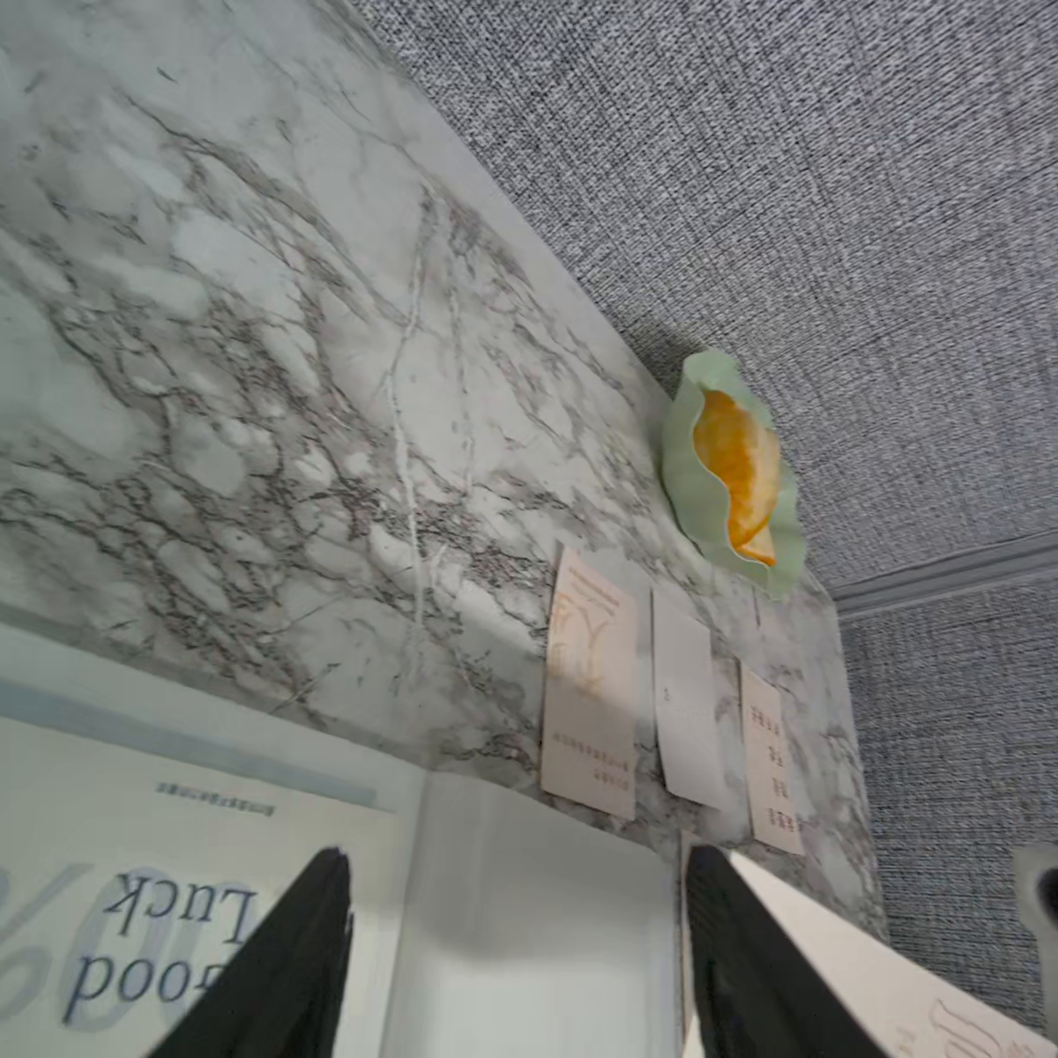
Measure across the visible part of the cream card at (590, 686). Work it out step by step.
Real size ≈ 13.8 cm
Edges: (587, 804), (594, 570)
Size in the image = sqrt((594 - 587)^2 + (804 - 570)^2) = 234 px
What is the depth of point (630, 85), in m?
0.442
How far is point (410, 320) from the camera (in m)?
0.342
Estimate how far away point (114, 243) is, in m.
0.226
